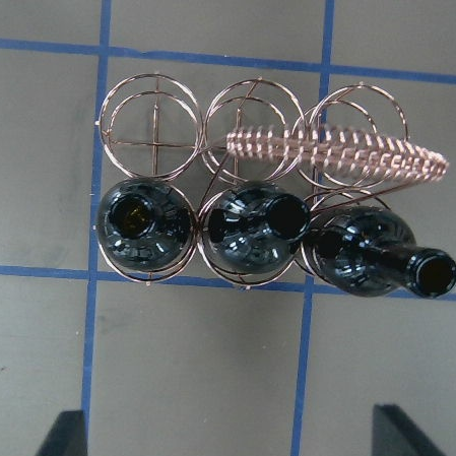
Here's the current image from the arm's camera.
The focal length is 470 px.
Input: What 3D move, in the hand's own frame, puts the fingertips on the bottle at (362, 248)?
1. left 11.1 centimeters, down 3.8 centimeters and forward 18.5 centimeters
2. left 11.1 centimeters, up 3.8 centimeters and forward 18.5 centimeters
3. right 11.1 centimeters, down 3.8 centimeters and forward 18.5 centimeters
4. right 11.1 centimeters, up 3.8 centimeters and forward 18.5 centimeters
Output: 4. right 11.1 centimeters, up 3.8 centimeters and forward 18.5 centimeters
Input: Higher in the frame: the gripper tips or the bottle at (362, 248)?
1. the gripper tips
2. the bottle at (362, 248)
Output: 2. the bottle at (362, 248)
